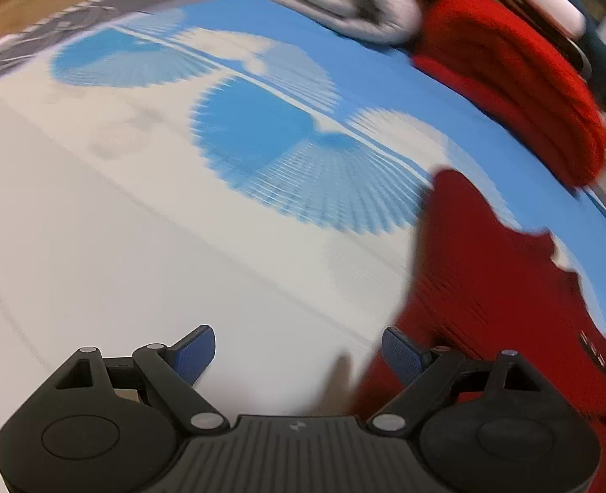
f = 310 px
<question>Tell me the depth offset from the point at [380, 438] to the point at [175, 191]. Measure in cm. Round it. Write numbers in words.</question>
<answer>seventeen centimetres</answer>
<question>If I drew a straight line from the point at [380, 438] to the point at [230, 1], how long would it be, in cm? Round it. Write numbers in words.</question>
<answer>seventy-four centimetres</answer>
<question>Does the point at [183, 262] appear closer to the camera than the point at [230, 1] in this picture? Return a boolean.</question>
<answer>true</answer>
<question>Looking at this photo, what's the depth of the point at [422, 337], in cm? Round it. Write numbers in words.</question>
<answer>twenty centimetres</answer>
